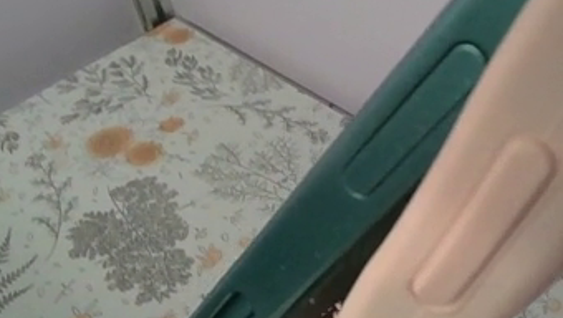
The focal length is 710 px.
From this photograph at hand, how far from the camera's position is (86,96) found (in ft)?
2.308

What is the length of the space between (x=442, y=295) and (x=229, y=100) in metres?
0.613

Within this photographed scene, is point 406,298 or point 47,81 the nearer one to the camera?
point 406,298

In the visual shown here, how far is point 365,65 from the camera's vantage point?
56.6 centimetres

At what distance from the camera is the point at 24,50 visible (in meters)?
0.756

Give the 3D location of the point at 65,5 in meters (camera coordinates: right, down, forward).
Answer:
(-0.217, -0.157, 0.763)

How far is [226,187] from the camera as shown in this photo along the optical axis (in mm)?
577

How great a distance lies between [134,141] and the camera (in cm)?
64.3

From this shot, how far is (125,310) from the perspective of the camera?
0.510 m

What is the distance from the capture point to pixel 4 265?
56.5cm

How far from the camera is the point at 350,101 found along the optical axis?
62.0cm

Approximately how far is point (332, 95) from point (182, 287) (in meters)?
0.221

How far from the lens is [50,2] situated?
29.57 inches

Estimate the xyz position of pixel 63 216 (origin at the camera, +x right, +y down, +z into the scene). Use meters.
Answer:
(-0.168, 0.045, 0.590)

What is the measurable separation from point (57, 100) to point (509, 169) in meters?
0.703

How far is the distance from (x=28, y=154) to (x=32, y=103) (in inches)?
3.08

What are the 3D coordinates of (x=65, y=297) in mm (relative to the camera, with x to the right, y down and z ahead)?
(-149, 97, 529)

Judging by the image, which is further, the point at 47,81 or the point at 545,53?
the point at 47,81

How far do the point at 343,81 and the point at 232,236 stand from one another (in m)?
0.165

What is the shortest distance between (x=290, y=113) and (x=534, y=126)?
58.9 cm
